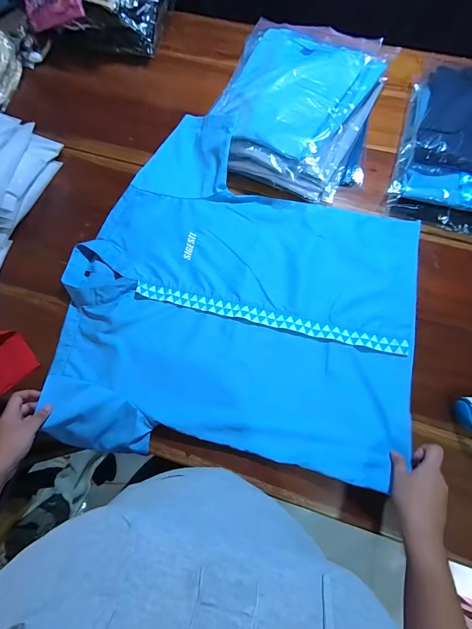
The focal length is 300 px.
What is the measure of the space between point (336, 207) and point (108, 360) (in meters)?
0.57

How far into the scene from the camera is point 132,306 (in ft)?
1.92

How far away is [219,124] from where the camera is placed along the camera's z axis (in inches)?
26.17

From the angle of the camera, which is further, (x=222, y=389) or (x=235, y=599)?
(x=222, y=389)

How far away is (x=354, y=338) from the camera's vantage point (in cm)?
56.3

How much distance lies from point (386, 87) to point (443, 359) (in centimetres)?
68.7

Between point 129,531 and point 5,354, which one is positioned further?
point 5,354

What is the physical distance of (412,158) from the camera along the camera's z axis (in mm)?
647

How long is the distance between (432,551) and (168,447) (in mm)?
394

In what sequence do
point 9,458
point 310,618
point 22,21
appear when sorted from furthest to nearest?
point 22,21 → point 9,458 → point 310,618

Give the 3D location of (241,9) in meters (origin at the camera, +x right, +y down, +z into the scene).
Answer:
(0.014, -0.800, 0.791)

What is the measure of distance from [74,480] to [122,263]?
0.92 metres

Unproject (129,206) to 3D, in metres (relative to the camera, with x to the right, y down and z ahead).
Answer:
(-0.239, -0.241, 0.662)

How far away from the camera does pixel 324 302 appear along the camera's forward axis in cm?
58.7

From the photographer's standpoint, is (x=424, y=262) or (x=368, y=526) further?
(x=424, y=262)

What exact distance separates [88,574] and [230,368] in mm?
393

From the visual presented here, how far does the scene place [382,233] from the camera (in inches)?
24.42

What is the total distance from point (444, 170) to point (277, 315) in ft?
1.53

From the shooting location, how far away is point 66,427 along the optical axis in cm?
50.8

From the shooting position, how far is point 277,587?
19.5cm

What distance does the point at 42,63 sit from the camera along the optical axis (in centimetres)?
80.5

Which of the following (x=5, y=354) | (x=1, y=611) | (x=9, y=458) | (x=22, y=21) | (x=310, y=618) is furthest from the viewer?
(x=22, y=21)

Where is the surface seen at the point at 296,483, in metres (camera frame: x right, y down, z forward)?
(0.102, 0.289, 0.499)
